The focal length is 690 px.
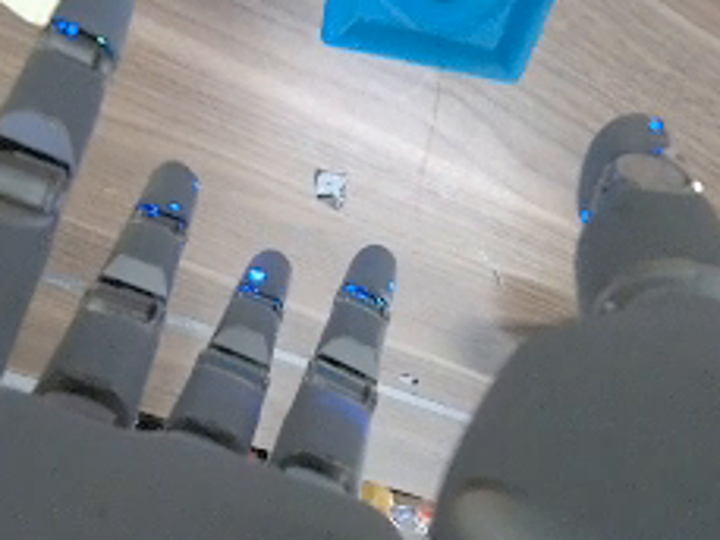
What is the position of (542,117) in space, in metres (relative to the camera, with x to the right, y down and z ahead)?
(0.069, -0.055, 0.273)

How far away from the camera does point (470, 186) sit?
0.316 metres

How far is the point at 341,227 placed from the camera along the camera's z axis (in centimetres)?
36.0

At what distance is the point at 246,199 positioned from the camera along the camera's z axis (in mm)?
349

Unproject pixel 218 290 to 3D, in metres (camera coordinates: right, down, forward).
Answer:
(-0.092, 0.012, 0.440)

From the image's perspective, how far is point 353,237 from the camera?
14.41 inches

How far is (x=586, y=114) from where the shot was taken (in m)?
0.268

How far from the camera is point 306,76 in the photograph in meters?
0.272

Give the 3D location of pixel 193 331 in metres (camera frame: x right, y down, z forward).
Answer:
(-0.124, 0.041, 0.504)

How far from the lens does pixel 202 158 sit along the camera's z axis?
32.5cm

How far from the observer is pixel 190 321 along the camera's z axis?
49.0cm

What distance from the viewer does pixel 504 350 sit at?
45.4 cm
